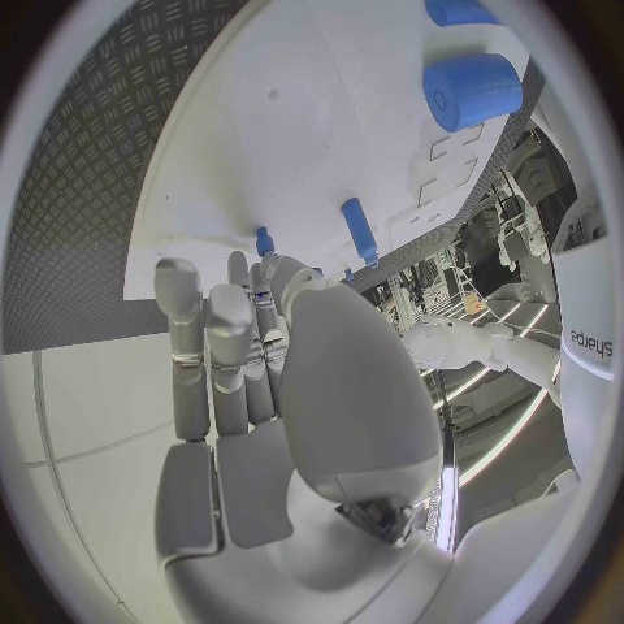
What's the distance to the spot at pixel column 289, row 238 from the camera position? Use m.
around 0.154 m
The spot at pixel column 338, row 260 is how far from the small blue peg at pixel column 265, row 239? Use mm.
around 164 mm
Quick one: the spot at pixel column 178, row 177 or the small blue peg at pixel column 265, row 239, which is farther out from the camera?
the small blue peg at pixel column 265, row 239
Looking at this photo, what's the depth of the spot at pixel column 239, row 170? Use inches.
around 3.0 in
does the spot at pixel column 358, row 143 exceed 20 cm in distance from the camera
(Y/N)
N
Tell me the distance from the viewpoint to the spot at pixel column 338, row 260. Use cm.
around 26.0 cm
